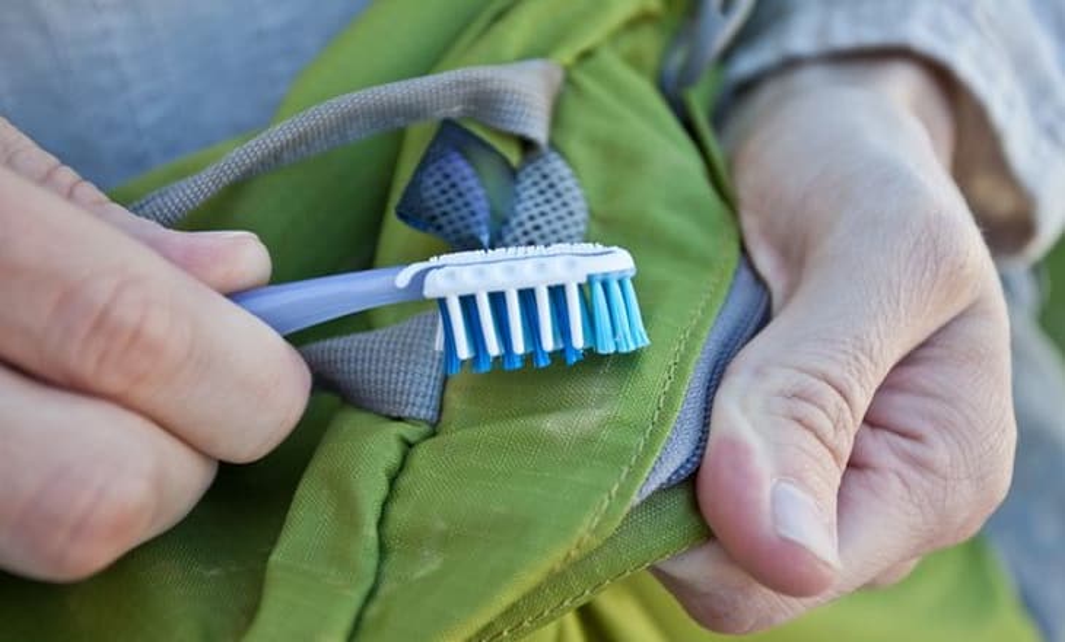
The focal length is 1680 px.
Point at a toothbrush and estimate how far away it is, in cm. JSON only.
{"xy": [486, 302], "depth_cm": 22.8}
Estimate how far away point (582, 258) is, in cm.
23.1
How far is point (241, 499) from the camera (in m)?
0.245
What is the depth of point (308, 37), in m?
0.299
